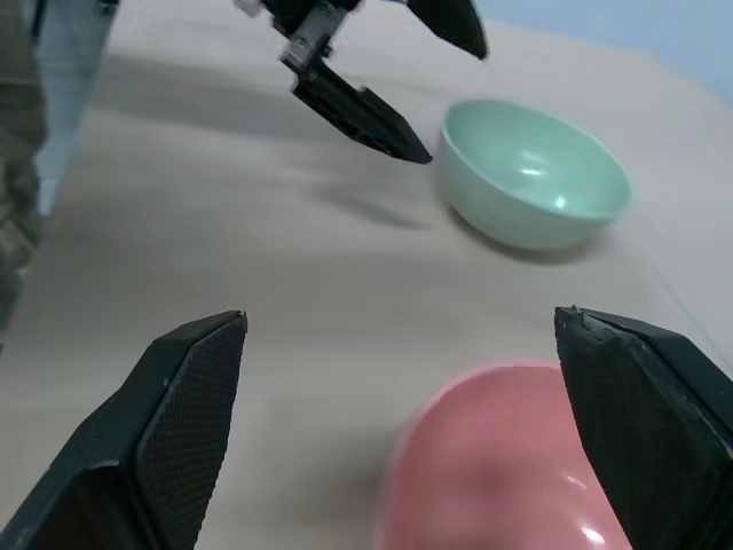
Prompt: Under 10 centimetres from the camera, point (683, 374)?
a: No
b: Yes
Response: b

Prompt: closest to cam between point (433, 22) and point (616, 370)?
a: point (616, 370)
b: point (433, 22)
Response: a

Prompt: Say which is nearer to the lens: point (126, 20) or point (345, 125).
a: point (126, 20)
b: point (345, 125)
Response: b

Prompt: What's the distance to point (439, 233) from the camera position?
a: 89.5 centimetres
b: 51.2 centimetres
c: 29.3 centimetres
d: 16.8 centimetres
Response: c

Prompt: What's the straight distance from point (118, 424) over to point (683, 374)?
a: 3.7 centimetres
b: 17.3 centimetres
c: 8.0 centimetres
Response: c

